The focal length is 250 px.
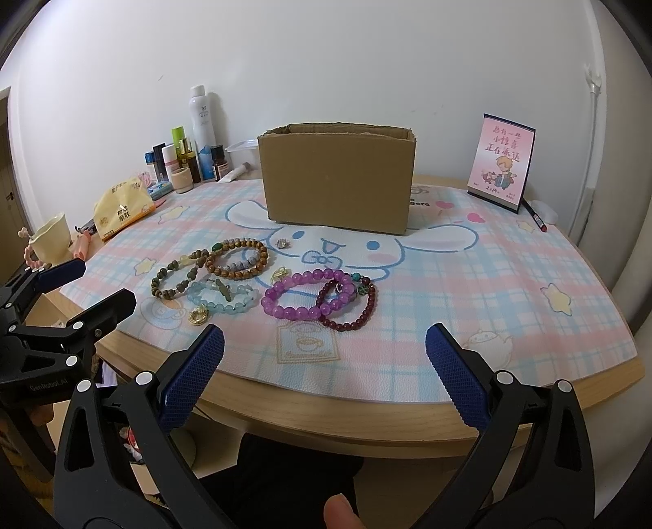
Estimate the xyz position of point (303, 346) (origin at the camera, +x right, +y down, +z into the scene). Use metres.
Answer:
(-0.016, 0.065, 0.175)

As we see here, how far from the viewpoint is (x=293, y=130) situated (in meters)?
0.329

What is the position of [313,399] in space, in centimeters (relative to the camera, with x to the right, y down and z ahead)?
(-0.8, 9.1, 14.3)

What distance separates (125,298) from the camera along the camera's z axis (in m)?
0.119

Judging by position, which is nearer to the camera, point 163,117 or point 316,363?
point 316,363

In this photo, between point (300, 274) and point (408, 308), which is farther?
point (300, 274)

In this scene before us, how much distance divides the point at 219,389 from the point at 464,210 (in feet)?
1.262

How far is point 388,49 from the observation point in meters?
0.361

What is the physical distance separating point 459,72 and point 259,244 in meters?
0.508

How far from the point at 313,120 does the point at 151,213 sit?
390 millimetres

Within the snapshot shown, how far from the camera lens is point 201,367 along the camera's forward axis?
82mm

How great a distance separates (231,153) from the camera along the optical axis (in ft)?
1.782

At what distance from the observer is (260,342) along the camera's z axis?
0.178m

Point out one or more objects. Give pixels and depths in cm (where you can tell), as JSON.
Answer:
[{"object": "brown bead bracelet", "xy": [239, 260]}, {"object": "open cardboard box", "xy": [339, 178], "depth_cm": 26.5}, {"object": "pale blue bead bracelet", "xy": [222, 298]}, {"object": "purple bead bracelet", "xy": [309, 293]}, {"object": "dark red bead bracelet", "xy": [350, 306]}, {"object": "plaid desk mat", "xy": [509, 285], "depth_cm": 20.7}]

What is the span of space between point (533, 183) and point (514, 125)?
0.214 metres

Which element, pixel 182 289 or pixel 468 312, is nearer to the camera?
pixel 468 312

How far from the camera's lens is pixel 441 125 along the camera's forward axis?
42.9 cm

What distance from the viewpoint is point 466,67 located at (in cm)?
33.9
